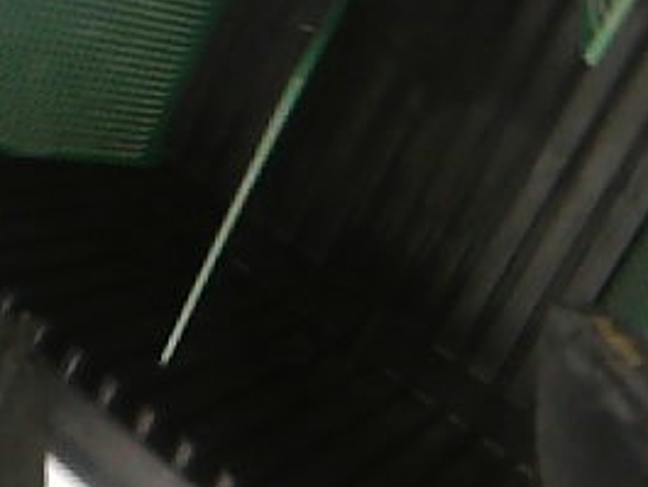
(1) Checking: how far is the surface at column 536, row 50 from the surface at column 497, row 260?
Solution: Best guess: 46mm.
(2) Work out how far the surface at column 536, row 50 is from the camera's viewpoint.
Solution: About 247mm.
(3) what is distance between the surface at column 25, row 466 and the surface at column 172, row 241
Solution: I get 162mm.
(4) Length of the straight line joining the surface at column 641, row 135 and the surface at column 130, row 370?
Solution: Just about 110mm.
(5) Depth to the surface at column 172, row 241, please.
Solution: Roughly 278mm.
